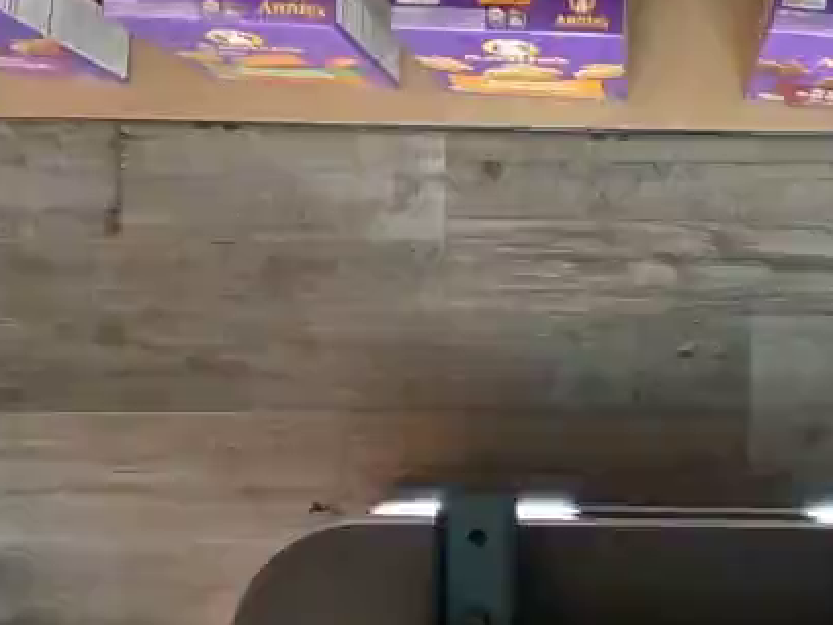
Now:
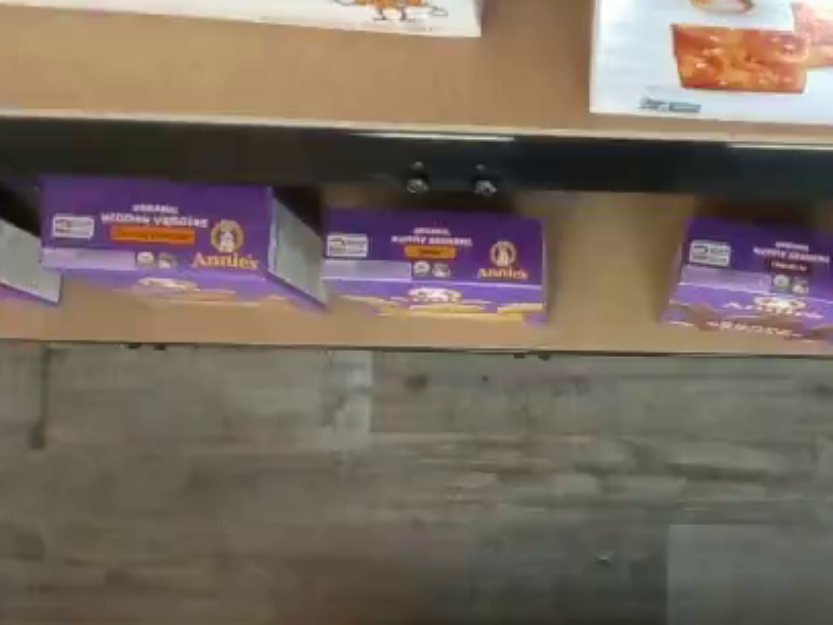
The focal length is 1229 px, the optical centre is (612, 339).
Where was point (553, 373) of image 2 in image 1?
[631, 158]
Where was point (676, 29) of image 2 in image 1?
out of view
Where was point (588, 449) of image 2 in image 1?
[668, 237]
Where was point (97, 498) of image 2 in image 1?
[174, 284]
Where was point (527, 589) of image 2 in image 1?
[606, 378]
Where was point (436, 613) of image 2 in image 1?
[515, 402]
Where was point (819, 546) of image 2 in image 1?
out of view
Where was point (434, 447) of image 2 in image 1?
[511, 235]
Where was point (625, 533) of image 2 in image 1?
[706, 323]
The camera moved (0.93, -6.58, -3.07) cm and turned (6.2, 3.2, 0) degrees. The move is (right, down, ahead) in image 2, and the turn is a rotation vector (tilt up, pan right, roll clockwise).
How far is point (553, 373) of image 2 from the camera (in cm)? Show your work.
Same point in image 1: (631, 158)
Lens distortion: small
Corrected for the turn = (631, 158) rotated by (-6.2, -3.2, 0) degrees = (562, 292)
Parallax in y = 292 - 373 = -81 px
Pixels from centre = 292 - 339 = -47 px
Depth = (focal length × move down - pixels from centre × move ahead) / parallax = (1229 × (-6.58) - (-47) × (-3.07)) / (-81) = (-8086.82 - 144.29) / (-81) = -8231.11 / (-81) = 101.6 cm
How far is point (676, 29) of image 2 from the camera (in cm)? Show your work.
Same point in image 1: out of view, so can't triangulate
Depth ≈ 25.2 cm
